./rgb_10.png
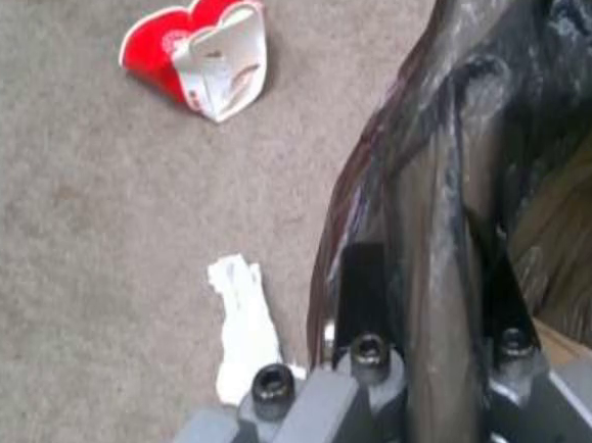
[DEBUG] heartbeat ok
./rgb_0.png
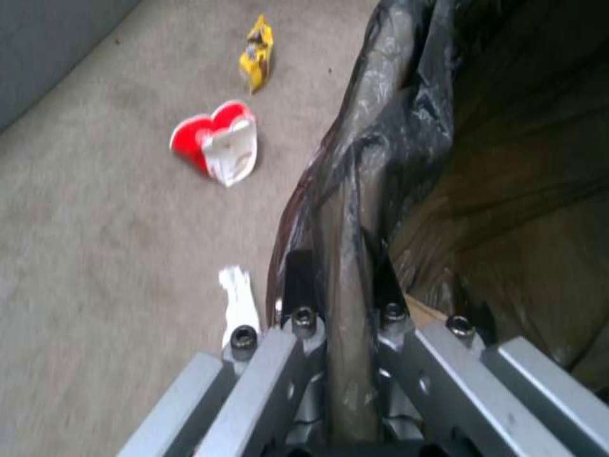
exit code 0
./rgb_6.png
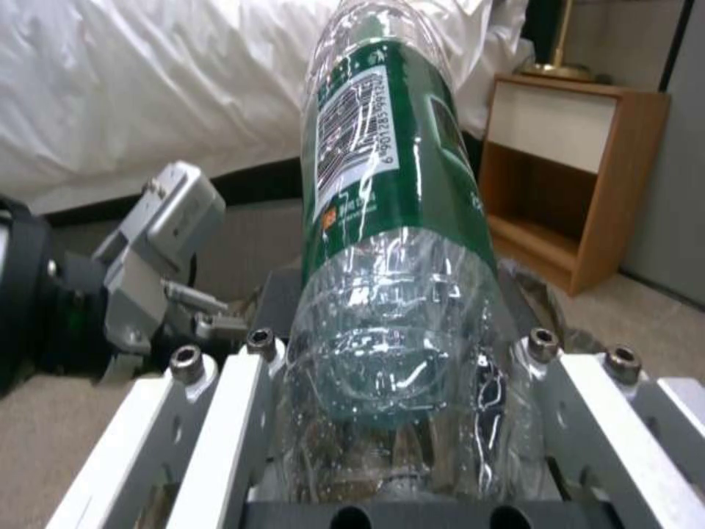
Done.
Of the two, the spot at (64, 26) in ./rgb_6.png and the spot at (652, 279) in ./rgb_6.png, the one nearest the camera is the spot at (64, 26) in ./rgb_6.png.
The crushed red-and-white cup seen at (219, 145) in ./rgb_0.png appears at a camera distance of 47.0 cm.
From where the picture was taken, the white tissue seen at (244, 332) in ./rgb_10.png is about 40.0 cm away.
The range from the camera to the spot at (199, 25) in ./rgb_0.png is 73.1 cm.
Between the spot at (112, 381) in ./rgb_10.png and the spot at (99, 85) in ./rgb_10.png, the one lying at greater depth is the spot at (99, 85) in ./rgb_10.png.
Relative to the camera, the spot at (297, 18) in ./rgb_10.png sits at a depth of 57.7 cm.
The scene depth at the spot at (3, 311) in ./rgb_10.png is 41.1 cm.
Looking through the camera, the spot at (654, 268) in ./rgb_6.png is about 109.5 cm away.
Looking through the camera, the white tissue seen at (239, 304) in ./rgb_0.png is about 41.2 cm away.
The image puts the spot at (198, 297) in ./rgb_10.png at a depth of 42.1 cm.
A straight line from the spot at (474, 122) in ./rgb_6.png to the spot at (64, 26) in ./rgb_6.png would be 96.2 cm long.
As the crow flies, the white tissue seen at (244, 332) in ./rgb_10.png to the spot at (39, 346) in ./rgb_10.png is 15.0 cm.
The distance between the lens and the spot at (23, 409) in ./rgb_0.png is 32.5 cm.
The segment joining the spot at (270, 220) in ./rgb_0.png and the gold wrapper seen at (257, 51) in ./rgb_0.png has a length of 29.7 cm.
